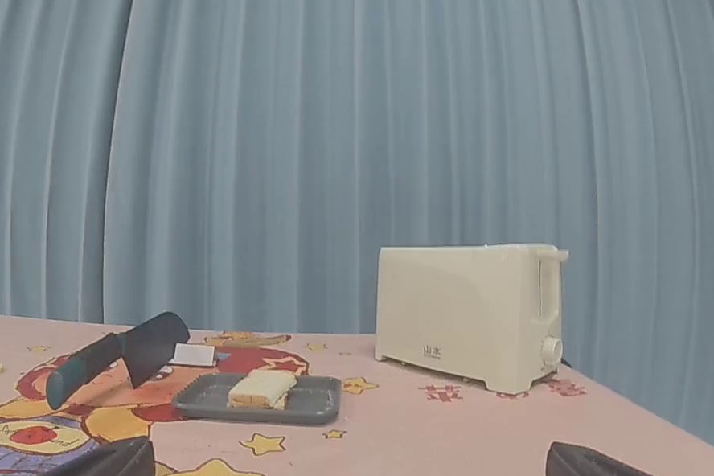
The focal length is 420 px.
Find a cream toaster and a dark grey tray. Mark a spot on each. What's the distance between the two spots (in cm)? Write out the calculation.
Cream toaster: pixel (468, 314), depth: about 46.2 cm
Dark grey tray: pixel (200, 401), depth: about 37.6 cm
Offset across the image: about 28.7 cm
Depth offset = 46.2 - 37.6 = 8.6 cm
Total distance = sqrt(offset across the image^2 + depth offset^2) = sqrt(28.7^2 + 8.6^2) = 30.0 cm
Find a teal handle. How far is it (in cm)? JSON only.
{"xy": [107, 359], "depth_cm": 36.6}
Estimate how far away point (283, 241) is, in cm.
126.2
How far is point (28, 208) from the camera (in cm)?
130.3
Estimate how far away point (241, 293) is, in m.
1.263
